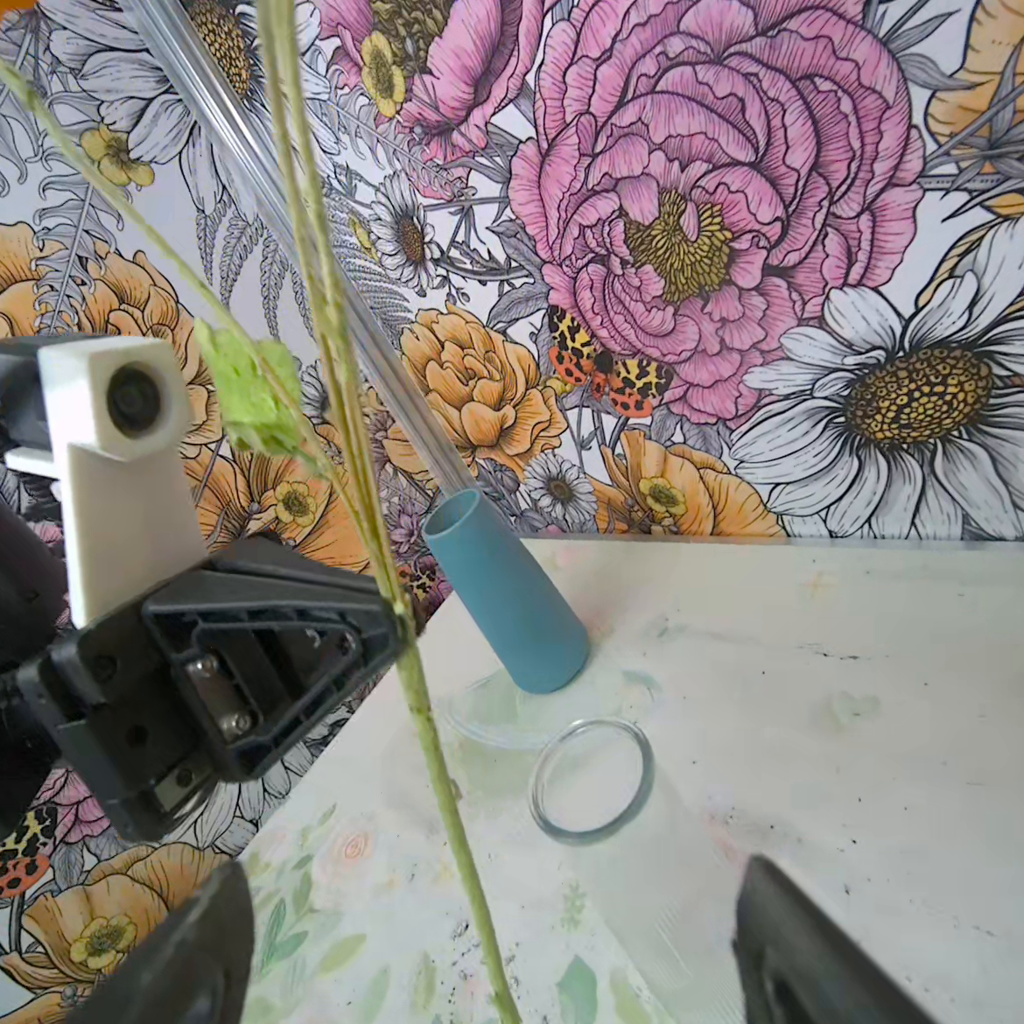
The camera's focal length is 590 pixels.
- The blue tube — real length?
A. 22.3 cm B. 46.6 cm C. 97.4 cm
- A
